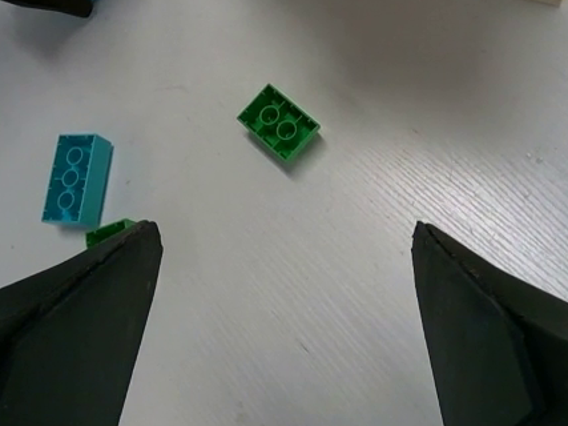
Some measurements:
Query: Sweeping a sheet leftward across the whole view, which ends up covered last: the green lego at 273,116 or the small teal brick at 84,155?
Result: The small teal brick
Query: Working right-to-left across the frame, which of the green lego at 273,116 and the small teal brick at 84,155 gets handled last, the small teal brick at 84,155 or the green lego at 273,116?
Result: The small teal brick
